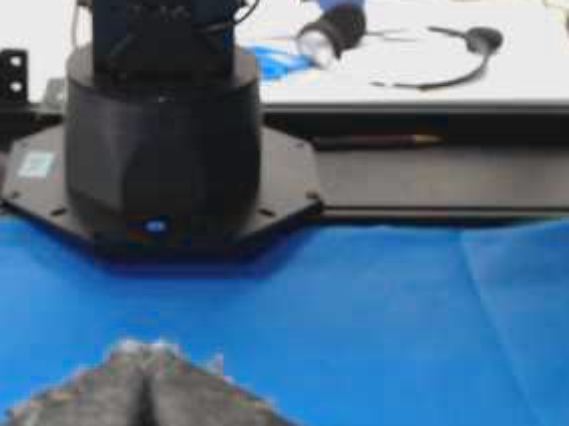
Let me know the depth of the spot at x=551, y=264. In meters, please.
around 0.676 meters
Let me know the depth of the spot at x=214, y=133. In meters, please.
around 0.634 meters
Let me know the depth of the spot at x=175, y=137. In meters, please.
around 0.627 meters
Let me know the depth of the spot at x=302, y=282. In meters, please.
around 0.646 meters
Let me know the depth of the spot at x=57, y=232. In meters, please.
around 0.659 meters
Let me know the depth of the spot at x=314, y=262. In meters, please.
around 0.665 meters
